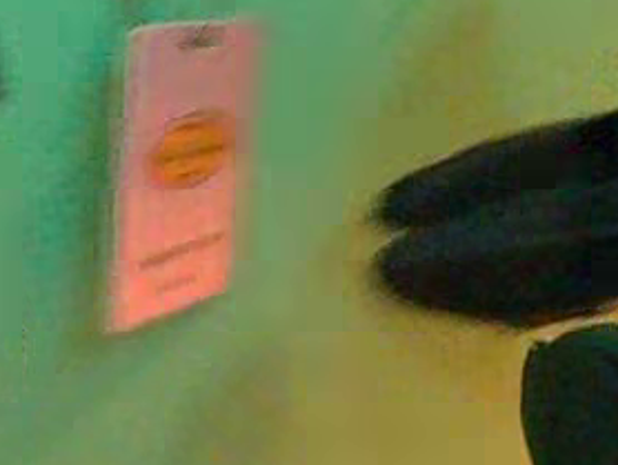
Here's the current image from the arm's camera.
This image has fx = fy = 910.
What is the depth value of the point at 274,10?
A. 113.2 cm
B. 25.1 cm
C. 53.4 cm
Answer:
B
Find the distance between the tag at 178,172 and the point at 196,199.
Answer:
1.1 cm.
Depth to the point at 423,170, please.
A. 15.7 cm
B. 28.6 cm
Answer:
B
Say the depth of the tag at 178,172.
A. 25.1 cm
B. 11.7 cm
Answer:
A
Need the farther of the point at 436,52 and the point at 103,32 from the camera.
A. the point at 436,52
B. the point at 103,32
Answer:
A
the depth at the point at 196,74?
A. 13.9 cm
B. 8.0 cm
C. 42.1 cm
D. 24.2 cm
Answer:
D
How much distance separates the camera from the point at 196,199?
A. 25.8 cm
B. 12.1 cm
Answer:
A
